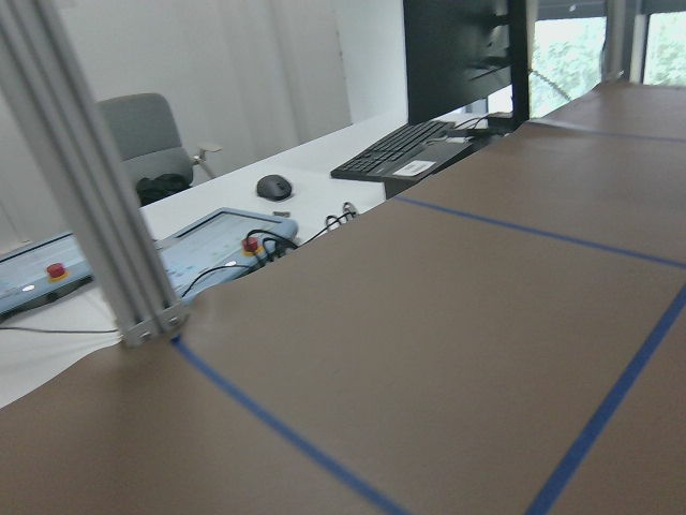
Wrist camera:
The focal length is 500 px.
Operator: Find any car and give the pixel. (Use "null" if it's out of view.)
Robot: null
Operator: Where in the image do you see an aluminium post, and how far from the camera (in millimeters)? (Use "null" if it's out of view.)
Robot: (102, 204), 438 mm
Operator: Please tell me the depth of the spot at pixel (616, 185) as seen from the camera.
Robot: 578 mm
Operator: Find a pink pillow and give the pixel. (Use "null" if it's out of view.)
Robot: null
